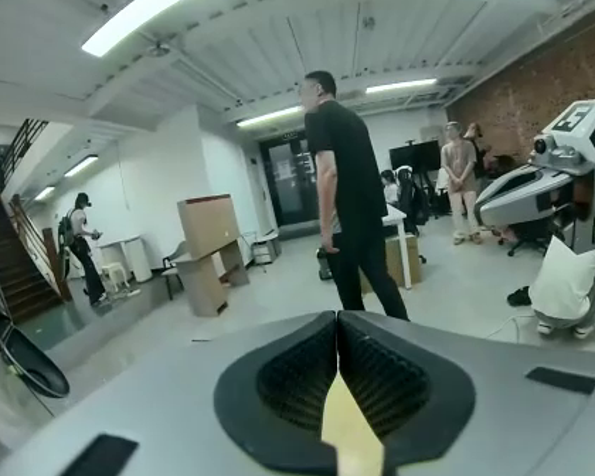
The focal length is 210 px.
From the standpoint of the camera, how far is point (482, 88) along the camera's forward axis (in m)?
2.595

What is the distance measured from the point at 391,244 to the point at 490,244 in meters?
1.678

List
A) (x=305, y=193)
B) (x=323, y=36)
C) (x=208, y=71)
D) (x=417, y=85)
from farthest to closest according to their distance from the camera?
(x=305, y=193)
(x=417, y=85)
(x=208, y=71)
(x=323, y=36)

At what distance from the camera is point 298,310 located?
7.339ft

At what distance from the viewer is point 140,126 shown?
2810 mm

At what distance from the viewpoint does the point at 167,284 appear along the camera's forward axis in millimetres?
3222

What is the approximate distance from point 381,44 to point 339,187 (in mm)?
2717

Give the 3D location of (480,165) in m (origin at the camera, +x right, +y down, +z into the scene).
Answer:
(2.880, -1.100, 2.515)

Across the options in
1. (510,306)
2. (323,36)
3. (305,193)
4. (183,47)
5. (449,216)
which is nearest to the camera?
(510,306)

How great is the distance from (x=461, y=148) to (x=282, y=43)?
2.654m

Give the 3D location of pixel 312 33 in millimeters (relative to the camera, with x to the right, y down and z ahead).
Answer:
(87, -2302, 1789)

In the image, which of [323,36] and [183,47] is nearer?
[183,47]

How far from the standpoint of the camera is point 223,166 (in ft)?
11.822

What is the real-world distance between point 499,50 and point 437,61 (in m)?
1.152

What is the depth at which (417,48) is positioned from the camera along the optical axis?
2101 mm

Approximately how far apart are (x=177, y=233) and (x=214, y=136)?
5.715ft

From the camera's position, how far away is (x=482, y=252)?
212.6 cm

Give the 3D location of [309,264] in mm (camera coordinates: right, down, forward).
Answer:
(190, 428, 3487)

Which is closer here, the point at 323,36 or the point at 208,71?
the point at 323,36

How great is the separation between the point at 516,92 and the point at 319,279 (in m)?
4.349

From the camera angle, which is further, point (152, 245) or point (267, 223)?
point (267, 223)

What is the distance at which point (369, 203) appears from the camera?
3.327 feet

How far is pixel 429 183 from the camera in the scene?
14.284 ft
